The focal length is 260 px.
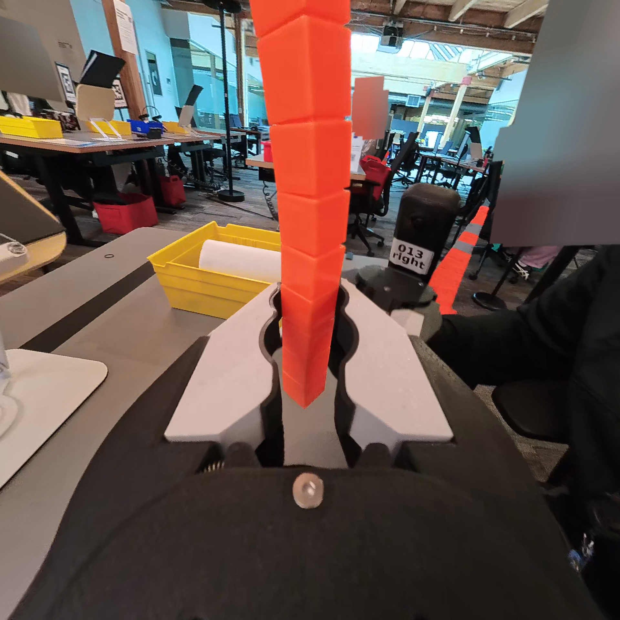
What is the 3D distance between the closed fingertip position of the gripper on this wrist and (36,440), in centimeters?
34.7

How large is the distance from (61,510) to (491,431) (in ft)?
1.146

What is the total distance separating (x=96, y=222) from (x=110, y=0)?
266.3 centimetres

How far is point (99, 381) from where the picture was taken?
337mm

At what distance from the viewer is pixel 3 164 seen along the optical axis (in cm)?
207.0

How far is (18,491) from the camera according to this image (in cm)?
24.0

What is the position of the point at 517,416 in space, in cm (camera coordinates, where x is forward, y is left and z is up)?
(30.3, -24.2, -12.4)

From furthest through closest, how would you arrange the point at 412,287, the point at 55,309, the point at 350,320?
the point at 55,309 → the point at 412,287 → the point at 350,320

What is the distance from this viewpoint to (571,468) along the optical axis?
0.261 metres

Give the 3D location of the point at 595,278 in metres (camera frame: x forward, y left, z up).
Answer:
(0.306, -0.336, 0.037)

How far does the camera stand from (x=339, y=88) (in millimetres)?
76

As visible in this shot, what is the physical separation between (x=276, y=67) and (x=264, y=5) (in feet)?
0.041

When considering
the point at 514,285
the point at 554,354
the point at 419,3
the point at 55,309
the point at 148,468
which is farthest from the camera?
the point at 419,3

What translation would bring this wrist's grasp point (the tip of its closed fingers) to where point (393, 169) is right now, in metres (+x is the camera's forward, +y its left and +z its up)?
(2.061, -0.710, 1.184)

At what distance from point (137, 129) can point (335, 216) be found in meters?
3.705

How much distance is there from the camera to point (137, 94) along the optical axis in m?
3.382

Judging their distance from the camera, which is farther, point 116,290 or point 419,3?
point 419,3

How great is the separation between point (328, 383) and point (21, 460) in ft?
1.101

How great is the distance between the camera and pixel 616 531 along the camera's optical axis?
0.645 feet

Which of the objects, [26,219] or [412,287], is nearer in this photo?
[412,287]

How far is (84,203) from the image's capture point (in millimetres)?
2517

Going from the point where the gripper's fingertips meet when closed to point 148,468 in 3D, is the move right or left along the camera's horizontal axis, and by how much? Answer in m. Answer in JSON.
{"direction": "left", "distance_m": 0.035}

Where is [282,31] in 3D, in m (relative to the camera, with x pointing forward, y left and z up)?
(0.068, 0.007, 0.073)

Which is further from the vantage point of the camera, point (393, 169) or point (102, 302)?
point (393, 169)

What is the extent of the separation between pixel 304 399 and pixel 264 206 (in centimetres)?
379.7

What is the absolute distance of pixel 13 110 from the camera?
188.3 centimetres

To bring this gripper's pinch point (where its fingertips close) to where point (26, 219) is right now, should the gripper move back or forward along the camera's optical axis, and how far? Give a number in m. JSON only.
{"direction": "forward", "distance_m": 0.127}
